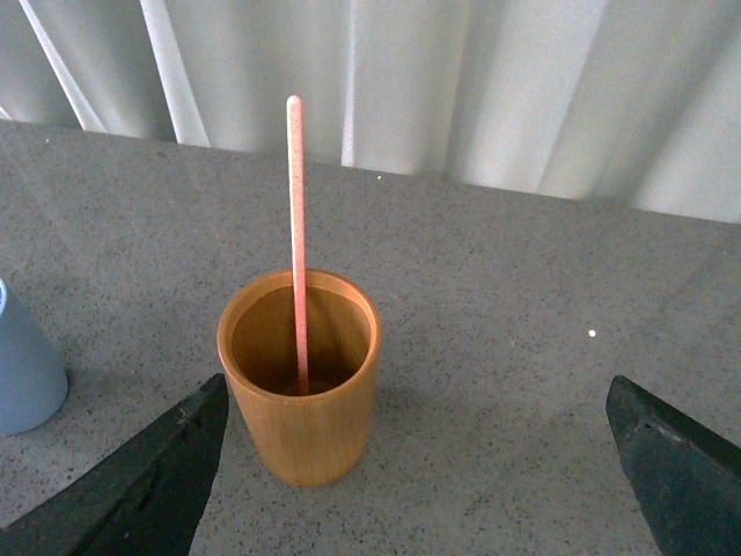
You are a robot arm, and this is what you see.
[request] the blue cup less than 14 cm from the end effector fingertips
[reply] no
